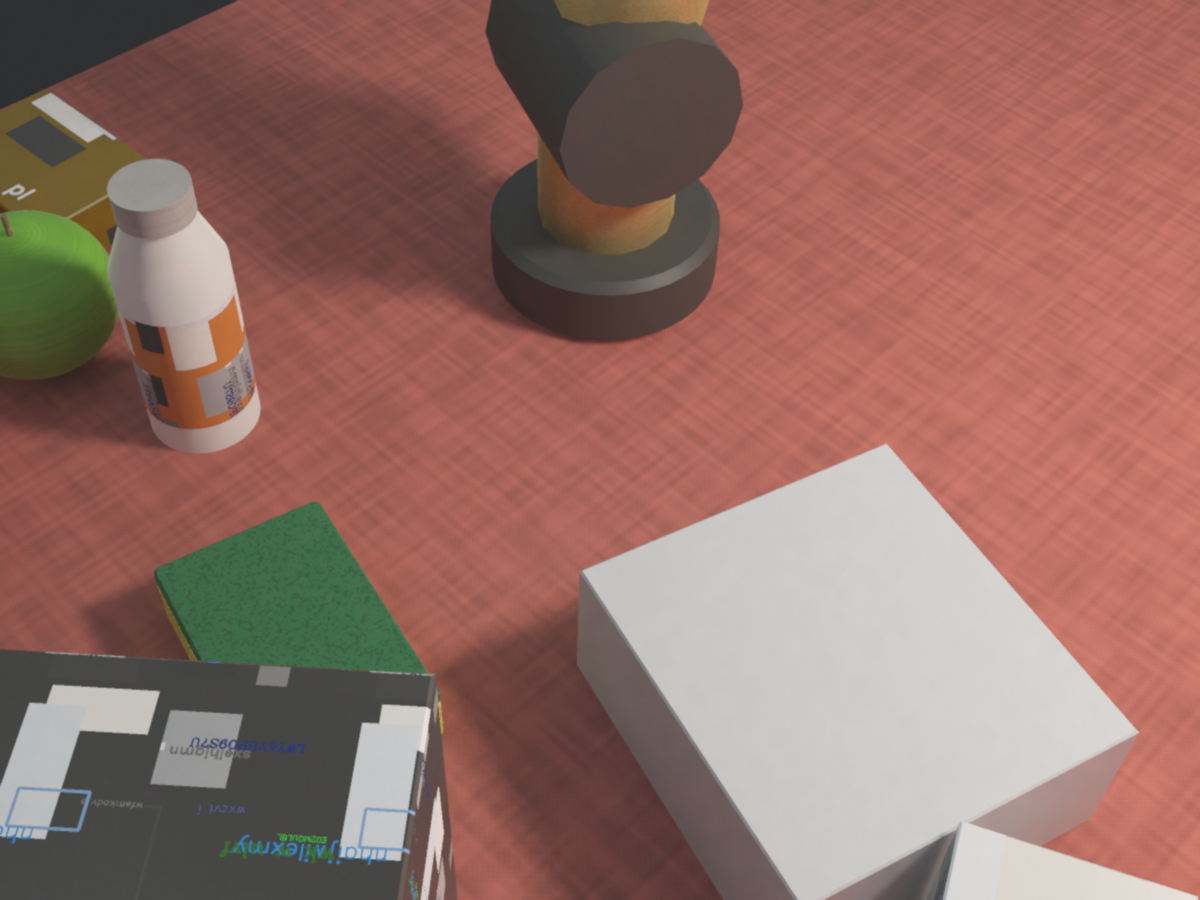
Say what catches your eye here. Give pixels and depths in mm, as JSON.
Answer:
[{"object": "box", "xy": [841, 689], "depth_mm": 493}]

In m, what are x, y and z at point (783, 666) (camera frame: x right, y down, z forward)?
(0.060, 0.071, 0.499)

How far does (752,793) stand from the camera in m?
0.47

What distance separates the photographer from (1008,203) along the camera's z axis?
0.75 m

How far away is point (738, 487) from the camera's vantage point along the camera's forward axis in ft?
2.06

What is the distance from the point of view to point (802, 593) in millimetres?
518

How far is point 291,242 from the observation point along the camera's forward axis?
0.72 meters

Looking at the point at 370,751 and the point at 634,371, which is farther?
the point at 634,371

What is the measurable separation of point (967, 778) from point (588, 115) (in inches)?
11.19

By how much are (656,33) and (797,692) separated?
25.6cm

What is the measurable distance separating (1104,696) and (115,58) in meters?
0.60

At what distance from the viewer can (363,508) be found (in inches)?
24.17

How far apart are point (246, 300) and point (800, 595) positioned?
31.1 centimetres

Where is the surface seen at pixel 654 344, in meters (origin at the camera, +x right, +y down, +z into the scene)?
(0.024, -0.047, 0.680)

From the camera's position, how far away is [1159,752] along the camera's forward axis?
54.9 centimetres

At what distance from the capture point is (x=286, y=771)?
289mm

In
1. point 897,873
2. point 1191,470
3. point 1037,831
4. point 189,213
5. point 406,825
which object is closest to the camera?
point 406,825

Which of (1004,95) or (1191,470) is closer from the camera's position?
(1191,470)
